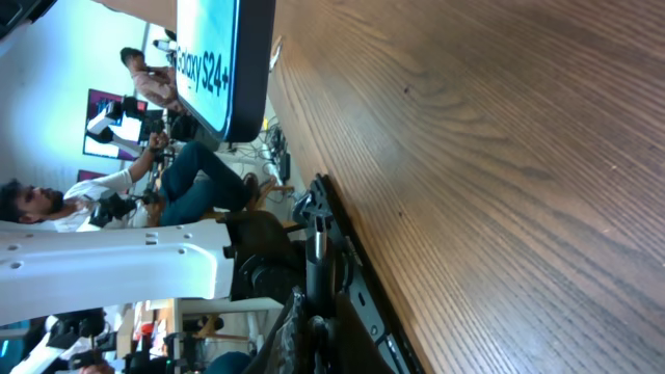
Operator: I'd like the distance from the camera to point (384, 125).
Options: 15 cm | 42 cm | 25 cm
Robot: 42 cm
Operator: Can you tell how far point (272, 174) is from the camera?
Options: 259 cm | 526 cm
Robot: 259 cm
Operator: I want to know how far point (234, 79) is from the camera.
Options: 29 cm | 3 cm | 7 cm | 14 cm
Robot: 7 cm
